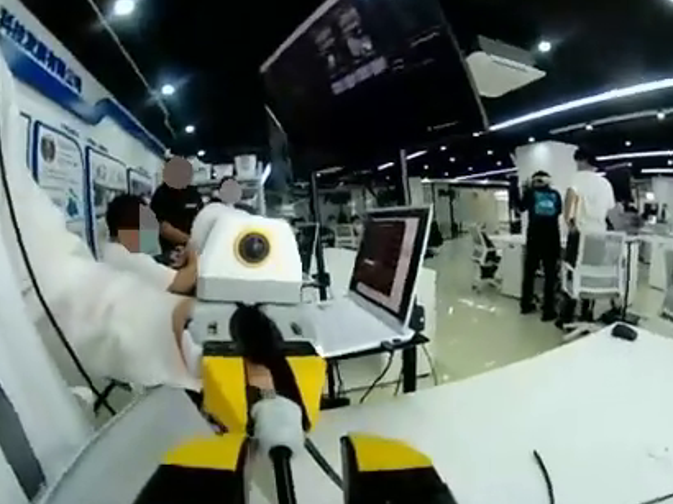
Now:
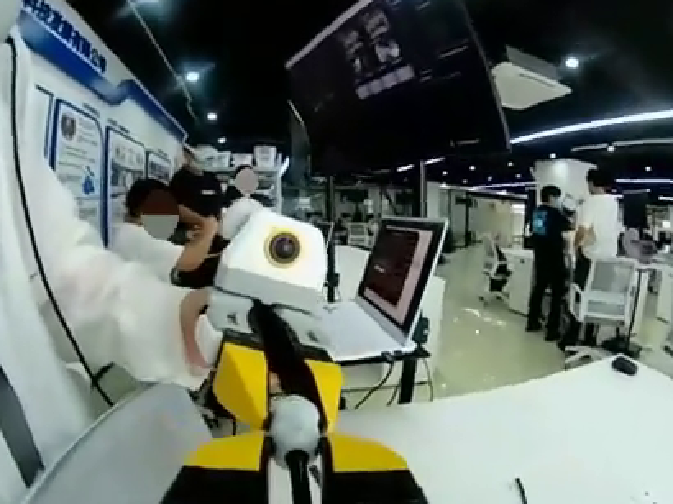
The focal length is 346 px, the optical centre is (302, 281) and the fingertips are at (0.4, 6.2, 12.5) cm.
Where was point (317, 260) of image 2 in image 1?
[289, 255]
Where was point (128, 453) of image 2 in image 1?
[132, 461]
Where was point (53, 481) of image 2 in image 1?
[58, 493]
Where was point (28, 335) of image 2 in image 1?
[24, 351]
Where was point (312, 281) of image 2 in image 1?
[288, 276]
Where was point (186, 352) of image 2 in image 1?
[181, 349]
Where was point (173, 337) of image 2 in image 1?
[169, 342]
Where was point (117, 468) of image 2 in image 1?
[123, 477]
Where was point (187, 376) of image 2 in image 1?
[187, 378]
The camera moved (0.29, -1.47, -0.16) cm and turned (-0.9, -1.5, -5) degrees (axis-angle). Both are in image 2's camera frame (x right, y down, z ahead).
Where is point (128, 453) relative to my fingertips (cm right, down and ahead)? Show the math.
In image 1: (132, 461)
Lens distortion: too large to triangulate
Depth by eye ≈ 24.9 cm
Right of the camera ≈ -15.3 cm
Down from the camera ≈ 15.2 cm
From the fingertips = (right, down, depth) - fingertips = (-15.3, 15.2, 24.9) - (0.4, 6.2, 12.5) = (-15.7, 9.0, 12.4) cm
Between the fingers? no
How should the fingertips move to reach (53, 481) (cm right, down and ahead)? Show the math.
In image 1: (58, 493)
Lens distortion: too large to triangulate
Depth by eye ≈ 16.2 cm
Right of the camera ≈ -17.2 cm
Down from the camera ≈ 13.9 cm
From the fingertips = (right, down, depth) - fingertips = (-17.2, 13.9, 16.2) - (0.4, 6.2, 12.5) = (-17.6, 7.7, 3.7) cm
Between the fingers? no
